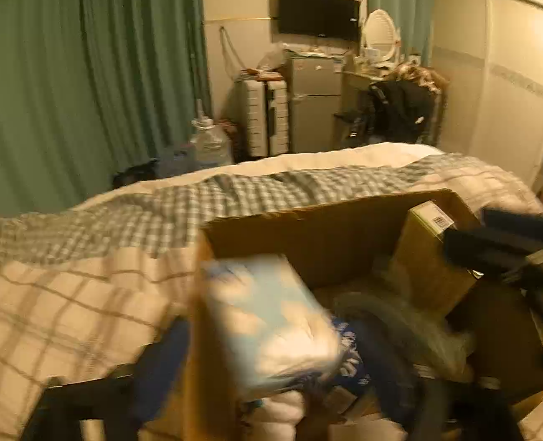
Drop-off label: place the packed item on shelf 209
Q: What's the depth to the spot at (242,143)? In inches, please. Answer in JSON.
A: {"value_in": 74.8}
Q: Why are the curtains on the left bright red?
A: They aren't red; they're green.
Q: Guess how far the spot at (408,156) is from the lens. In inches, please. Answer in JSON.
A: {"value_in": 24.7}
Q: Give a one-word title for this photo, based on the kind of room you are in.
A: Bedroom
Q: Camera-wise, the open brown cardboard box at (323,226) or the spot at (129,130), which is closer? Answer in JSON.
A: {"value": "open brown cardboard box at (323,226)"}
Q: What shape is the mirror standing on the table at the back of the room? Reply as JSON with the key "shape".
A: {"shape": "oval"}
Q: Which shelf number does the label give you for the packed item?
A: Shelf 209
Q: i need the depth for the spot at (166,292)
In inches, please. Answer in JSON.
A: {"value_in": 9.2}
